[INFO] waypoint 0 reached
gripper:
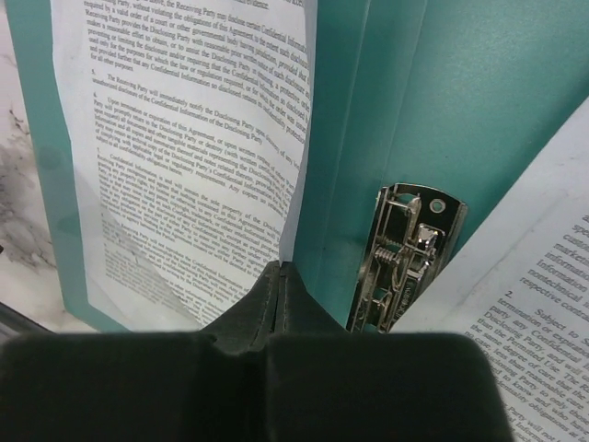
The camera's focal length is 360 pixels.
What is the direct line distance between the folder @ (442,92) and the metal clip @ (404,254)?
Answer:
68 mm
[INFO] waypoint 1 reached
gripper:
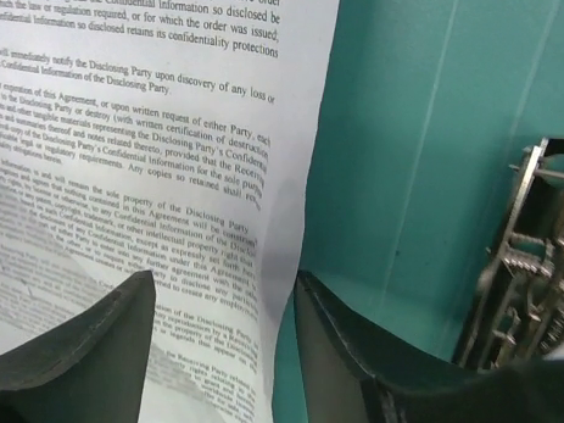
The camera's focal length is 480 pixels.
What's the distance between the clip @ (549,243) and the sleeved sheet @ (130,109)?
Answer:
133 mm
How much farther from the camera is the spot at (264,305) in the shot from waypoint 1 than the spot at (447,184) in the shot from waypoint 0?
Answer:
33 mm
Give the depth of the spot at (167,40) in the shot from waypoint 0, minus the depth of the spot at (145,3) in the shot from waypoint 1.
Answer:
34 mm
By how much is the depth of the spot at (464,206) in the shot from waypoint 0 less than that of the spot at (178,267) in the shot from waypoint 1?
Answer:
42 mm
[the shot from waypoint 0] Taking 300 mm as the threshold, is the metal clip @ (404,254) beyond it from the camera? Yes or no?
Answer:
no
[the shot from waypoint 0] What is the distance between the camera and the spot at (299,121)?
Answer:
154 mm
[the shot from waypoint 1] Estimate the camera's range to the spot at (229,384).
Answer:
201 mm
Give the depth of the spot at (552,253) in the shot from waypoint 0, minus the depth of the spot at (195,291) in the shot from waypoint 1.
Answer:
-53 mm
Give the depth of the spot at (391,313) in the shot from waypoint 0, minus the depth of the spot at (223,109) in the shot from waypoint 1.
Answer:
24 mm
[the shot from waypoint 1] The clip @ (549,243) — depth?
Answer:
127 mm
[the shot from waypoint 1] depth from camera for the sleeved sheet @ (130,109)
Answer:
162 mm
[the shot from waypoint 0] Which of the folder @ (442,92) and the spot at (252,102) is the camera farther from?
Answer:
the spot at (252,102)
